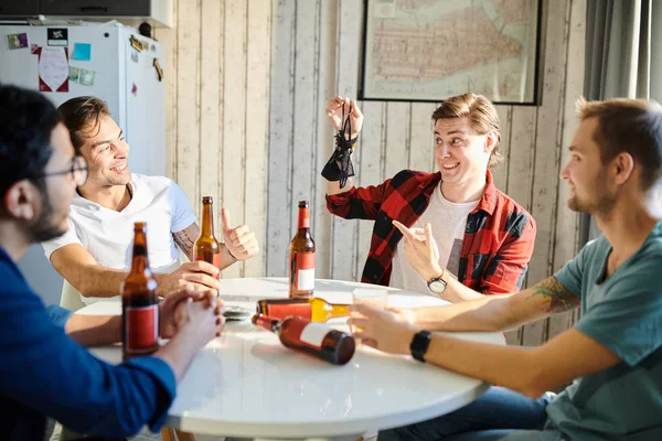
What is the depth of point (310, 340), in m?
1.174
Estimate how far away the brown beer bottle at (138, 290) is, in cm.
109.6
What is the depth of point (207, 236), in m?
1.616
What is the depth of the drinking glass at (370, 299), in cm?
138.9
